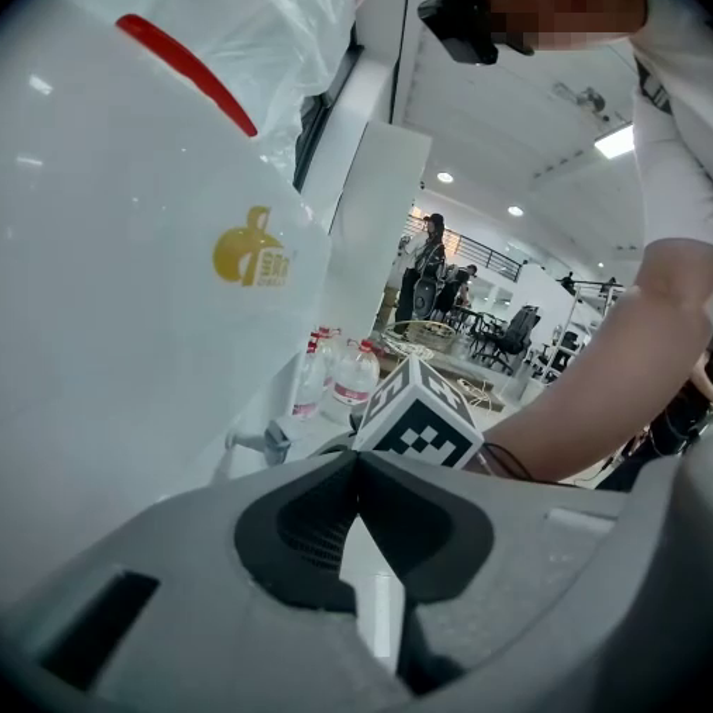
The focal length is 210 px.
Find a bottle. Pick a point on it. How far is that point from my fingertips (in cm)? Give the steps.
Where the fingertips would meet: at (369, 445), depth ≈ 11.0 cm
Bottle: at (357, 374), depth ≈ 123.1 cm
Ahead = object depth − fingertip depth = 123.1 − 11.0 = 112.1 cm
Right of the fingertips ≈ 1.1 cm
Down from the fingertips ≈ 10.5 cm
Distance = √(ahead² + right² + down²) = √(112.1² + 1.1² + 10.5²) = 112.6 cm
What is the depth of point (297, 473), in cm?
8.3
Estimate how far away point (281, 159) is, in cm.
17.3
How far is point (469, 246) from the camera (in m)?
5.06
